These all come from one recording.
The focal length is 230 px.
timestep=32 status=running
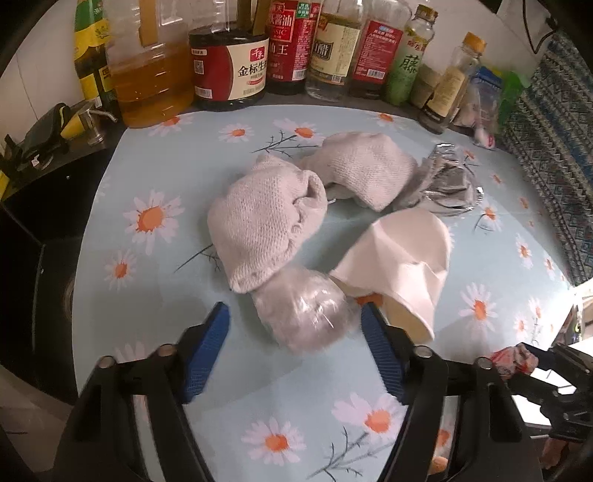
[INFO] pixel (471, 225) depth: 21.9cm.
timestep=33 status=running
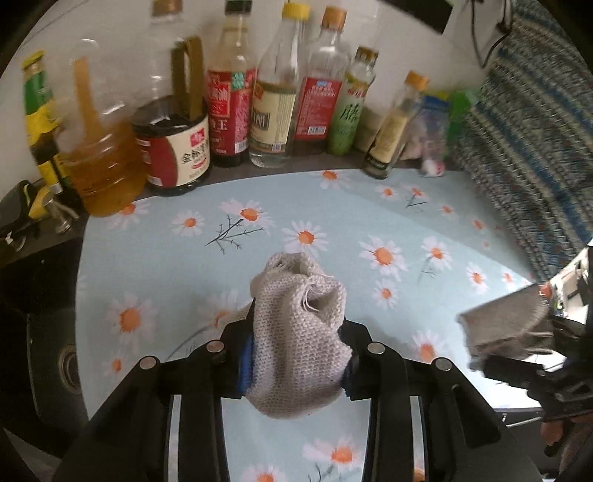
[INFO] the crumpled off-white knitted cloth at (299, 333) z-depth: 7.8cm.
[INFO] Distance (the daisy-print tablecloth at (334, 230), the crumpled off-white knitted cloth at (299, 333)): 22.2cm.
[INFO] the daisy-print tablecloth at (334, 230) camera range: 28.9cm.
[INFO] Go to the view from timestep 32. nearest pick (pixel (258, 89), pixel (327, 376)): Pixel (327, 376).
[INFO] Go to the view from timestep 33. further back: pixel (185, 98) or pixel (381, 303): Pixel (381, 303).
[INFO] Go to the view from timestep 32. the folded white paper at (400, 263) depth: 11.9cm.
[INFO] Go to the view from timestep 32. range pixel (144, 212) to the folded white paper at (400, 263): 20.7cm.
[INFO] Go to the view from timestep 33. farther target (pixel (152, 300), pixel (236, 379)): Pixel (152, 300).
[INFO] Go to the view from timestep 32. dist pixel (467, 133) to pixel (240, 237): 50.4cm.
